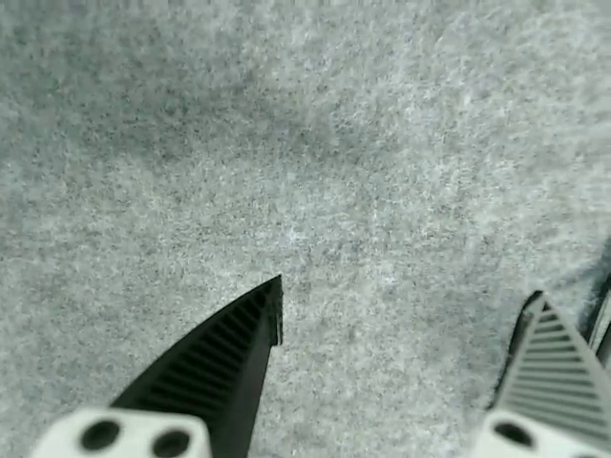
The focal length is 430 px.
So how far is the surface at (47, 309) from the surface at (7, 443)? Answer in inches.
3.6

distance camera the surface at (7, 443)
Answer in inches.
8.5

Give me the difference in range between the surface at (396, 267) and the surface at (486, 82), the first being farther. Answer in inches.
1.1

how about the surface at (172, 214), is it farther than 4 inches from the camera
Yes

How long would a straight line from the surface at (396, 267) to the surface at (313, 110) be? Answer in inches.
2.7

Tell me the distance between the surface at (486, 82) and the surface at (43, 322). Answer in inches.
7.8

distance camera the surface at (43, 322)
Answer in inches.
7.3

